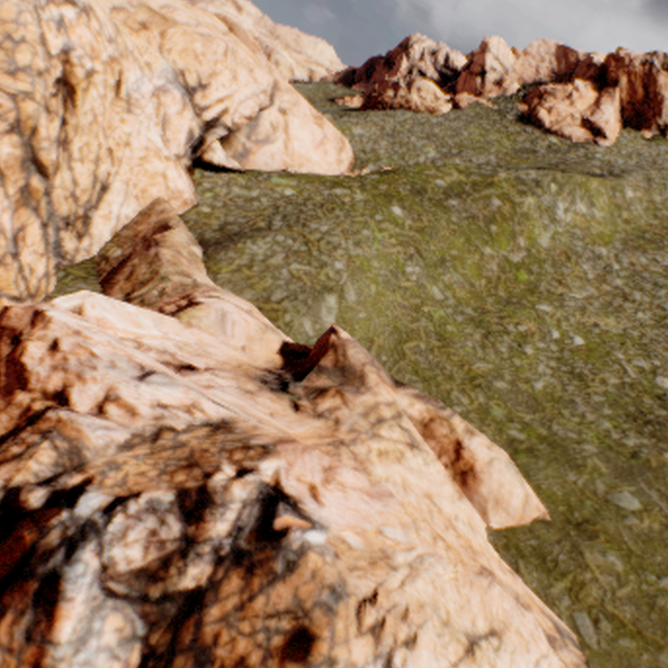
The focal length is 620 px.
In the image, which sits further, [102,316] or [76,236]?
[76,236]

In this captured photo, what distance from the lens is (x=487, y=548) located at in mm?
20034

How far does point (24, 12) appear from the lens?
24986 mm

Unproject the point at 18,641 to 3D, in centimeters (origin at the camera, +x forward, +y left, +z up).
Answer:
(1049, 481, -478)

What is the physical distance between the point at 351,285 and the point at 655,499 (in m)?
17.9

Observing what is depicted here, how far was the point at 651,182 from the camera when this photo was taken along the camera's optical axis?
208ft

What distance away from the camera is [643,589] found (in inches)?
774

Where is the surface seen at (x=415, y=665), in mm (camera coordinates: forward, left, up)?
(10211, -1402, -5433)

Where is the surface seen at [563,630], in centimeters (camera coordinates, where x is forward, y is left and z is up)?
(1755, -677, -863)

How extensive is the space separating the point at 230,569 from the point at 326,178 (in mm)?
36868

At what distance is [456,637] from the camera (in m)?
11.1

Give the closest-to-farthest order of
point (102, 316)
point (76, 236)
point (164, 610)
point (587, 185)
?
point (164, 610), point (102, 316), point (76, 236), point (587, 185)

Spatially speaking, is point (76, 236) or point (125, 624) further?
point (76, 236)

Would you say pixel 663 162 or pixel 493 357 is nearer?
pixel 493 357

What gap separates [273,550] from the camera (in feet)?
37.5

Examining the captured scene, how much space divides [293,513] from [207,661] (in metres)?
2.69

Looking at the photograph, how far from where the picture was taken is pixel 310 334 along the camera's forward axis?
98.0 feet

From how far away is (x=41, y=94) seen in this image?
2592cm

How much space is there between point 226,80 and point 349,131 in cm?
3125

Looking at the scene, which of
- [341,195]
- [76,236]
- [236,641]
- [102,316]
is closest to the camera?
[236,641]

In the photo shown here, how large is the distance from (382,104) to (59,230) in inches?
2251

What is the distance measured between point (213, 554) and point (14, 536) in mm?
3385

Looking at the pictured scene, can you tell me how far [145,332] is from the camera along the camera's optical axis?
914 inches
